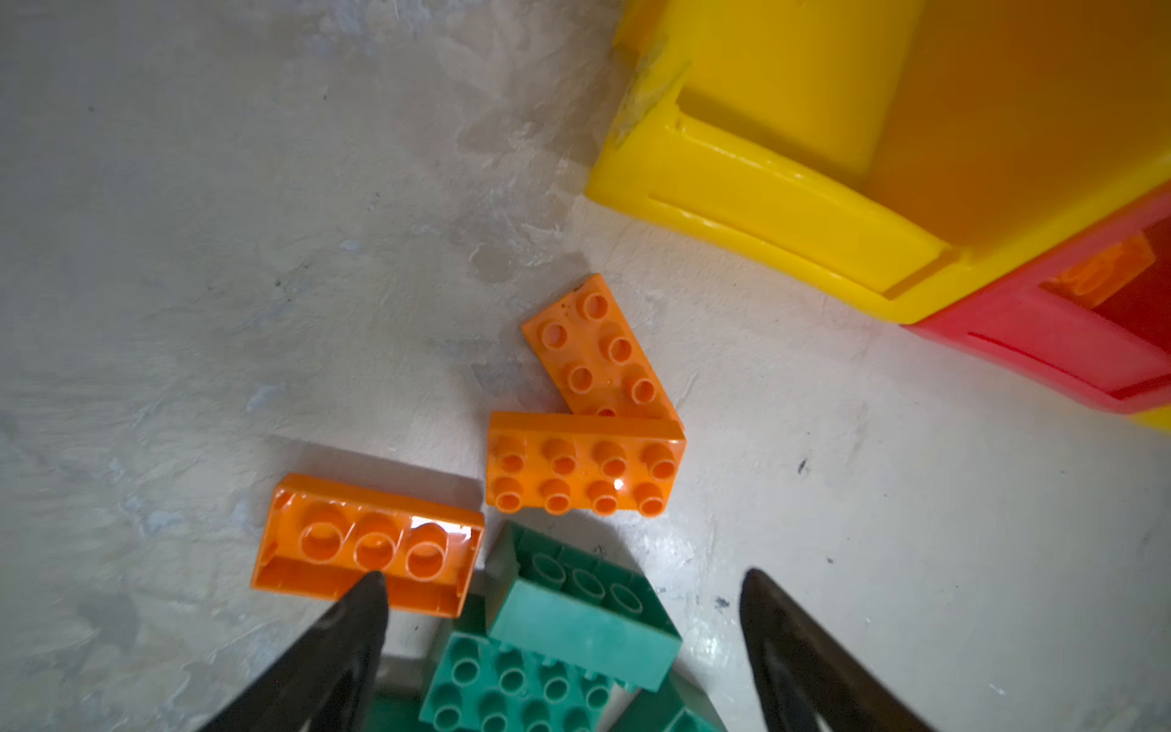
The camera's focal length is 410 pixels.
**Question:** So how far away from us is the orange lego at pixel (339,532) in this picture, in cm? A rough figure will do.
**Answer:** around 13 centimetres

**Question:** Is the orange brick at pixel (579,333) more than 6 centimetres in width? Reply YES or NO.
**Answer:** NO

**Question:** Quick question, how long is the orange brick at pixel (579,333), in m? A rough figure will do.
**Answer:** around 0.05 metres

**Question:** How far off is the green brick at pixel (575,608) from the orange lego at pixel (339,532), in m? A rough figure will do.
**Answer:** around 0.08 metres

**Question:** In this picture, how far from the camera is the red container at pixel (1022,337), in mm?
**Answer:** around 142 millimetres

